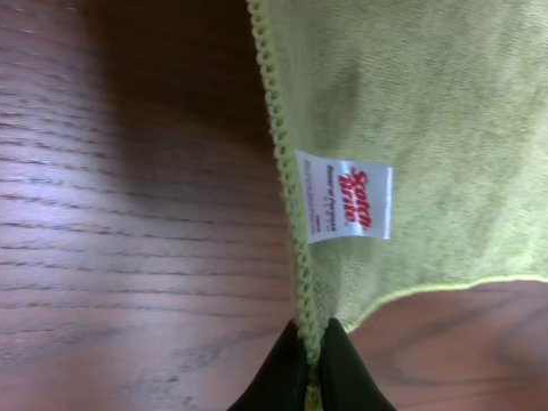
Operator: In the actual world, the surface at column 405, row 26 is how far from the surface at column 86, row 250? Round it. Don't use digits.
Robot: twelve centimetres
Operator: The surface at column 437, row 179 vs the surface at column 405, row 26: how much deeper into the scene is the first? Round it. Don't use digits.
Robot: three centimetres
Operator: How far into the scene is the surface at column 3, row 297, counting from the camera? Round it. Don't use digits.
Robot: twelve centimetres
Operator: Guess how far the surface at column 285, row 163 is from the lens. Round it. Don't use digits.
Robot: nine centimetres
